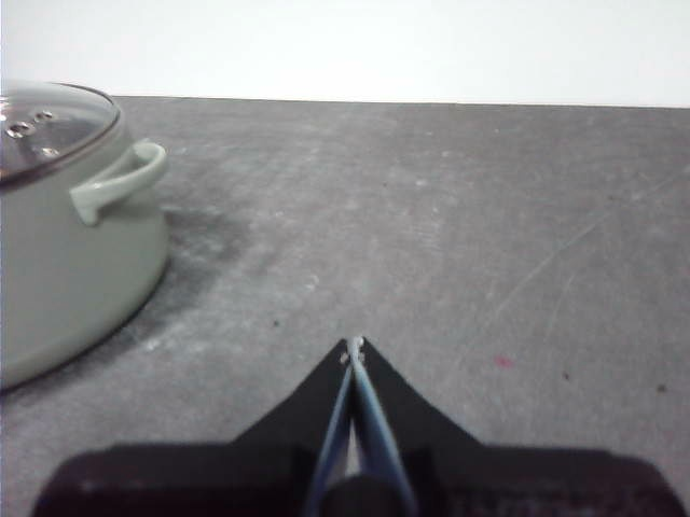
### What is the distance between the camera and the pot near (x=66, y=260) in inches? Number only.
11.3

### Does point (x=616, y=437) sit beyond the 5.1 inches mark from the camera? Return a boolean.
true

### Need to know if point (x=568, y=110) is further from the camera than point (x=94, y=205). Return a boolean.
true

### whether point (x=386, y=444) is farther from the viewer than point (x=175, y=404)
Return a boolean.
false

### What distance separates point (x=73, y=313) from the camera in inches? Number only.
11.9

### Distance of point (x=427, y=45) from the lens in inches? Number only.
28.1

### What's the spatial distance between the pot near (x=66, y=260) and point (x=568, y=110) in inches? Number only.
25.4

